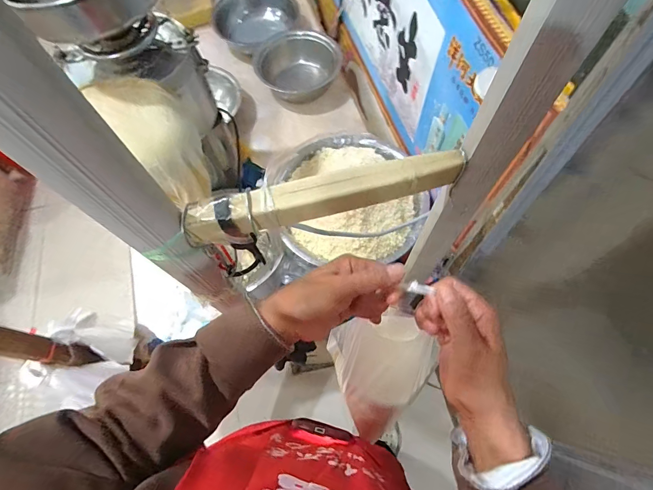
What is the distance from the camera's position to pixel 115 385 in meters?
0.32

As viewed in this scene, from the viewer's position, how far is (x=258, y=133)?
1.16 metres

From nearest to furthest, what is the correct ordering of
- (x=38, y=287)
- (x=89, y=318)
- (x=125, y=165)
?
(x=125, y=165), (x=89, y=318), (x=38, y=287)

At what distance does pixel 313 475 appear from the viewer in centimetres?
32.3

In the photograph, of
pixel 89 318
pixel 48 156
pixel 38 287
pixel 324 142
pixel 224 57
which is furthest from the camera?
pixel 38 287

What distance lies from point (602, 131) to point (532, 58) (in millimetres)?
221

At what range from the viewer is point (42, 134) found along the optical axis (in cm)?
19.0

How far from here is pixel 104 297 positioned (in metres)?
1.76

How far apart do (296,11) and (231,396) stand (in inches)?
56.40

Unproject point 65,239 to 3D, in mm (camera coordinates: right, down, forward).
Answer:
(-1168, -23, 1579)

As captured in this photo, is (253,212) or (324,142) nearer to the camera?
(253,212)

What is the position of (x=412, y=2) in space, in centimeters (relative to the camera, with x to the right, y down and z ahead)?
(18.8, -52.9, 77.1)

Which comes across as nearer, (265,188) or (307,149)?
(265,188)

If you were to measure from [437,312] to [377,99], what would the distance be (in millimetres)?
984

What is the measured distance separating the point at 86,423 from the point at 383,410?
1.266 feet

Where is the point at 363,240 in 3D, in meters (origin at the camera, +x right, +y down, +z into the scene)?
(0.089, -0.011, 0.846)

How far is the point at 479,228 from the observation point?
674 mm

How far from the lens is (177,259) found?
349 millimetres

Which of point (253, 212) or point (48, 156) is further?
point (253, 212)

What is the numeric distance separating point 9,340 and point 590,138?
819 millimetres

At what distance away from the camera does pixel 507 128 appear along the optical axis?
284mm

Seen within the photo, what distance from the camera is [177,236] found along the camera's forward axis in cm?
31.2

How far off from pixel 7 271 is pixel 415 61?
5.930ft
